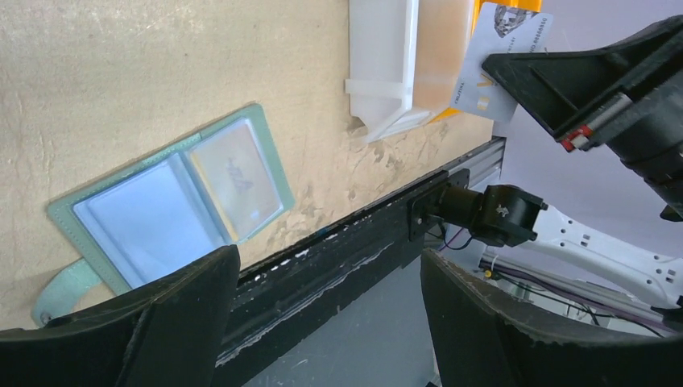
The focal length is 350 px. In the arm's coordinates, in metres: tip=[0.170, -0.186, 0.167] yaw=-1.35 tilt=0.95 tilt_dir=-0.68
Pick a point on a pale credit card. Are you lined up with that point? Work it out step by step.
Pale credit card: at (482, 58)
Going straight down, the gripper lands at: (172, 184)
Offset right in the picture ≈ 0.205 m
Offset up in the picture ≈ 0.092 m
Picture right, in the arm's axes = (cos(yaw), sin(yaw)) = (cos(-1.35), sin(-1.35)) = (0.219, -0.976)
Picture up, in the arm's axes = (-sin(yaw), cos(yaw)) = (0.976, 0.219)
Move = offset right · picture right + offset up · picture up = 0.205 · (0.219, -0.976) + 0.092 · (0.976, 0.219) = (0.135, -0.180) m
Target = tip + move = (0.170, -0.186) + (0.135, -0.180) = (0.305, -0.366) m
Length of the move = √(0.135² + (-0.180)²) = 0.225 m
Lined up (within 0.02 m)? 0.225 ≥ 0.02, so no
